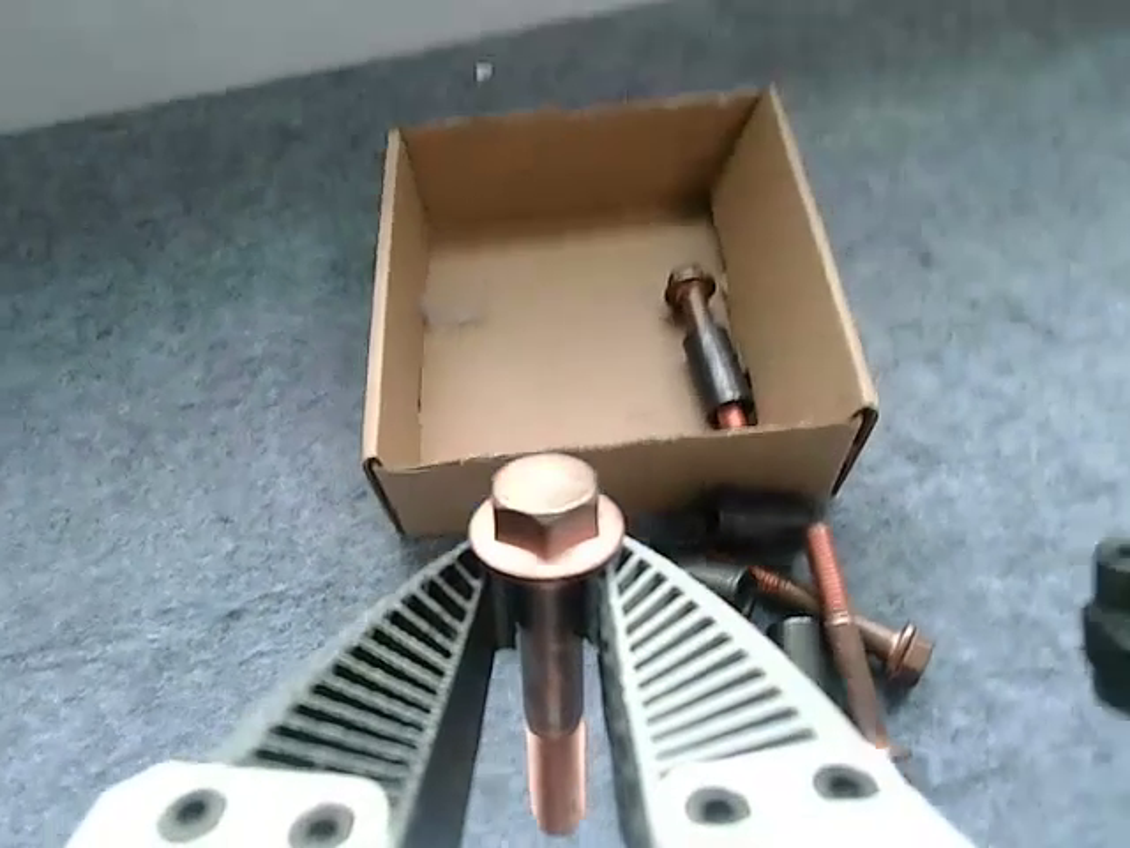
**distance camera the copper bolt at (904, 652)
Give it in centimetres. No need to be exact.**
Approximately 23 centimetres

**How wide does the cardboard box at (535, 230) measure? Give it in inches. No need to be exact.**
Approximately 6 inches

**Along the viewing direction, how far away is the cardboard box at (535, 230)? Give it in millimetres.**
Approximately 349 millimetres

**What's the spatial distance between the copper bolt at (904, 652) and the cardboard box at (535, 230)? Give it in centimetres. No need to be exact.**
Approximately 22 centimetres

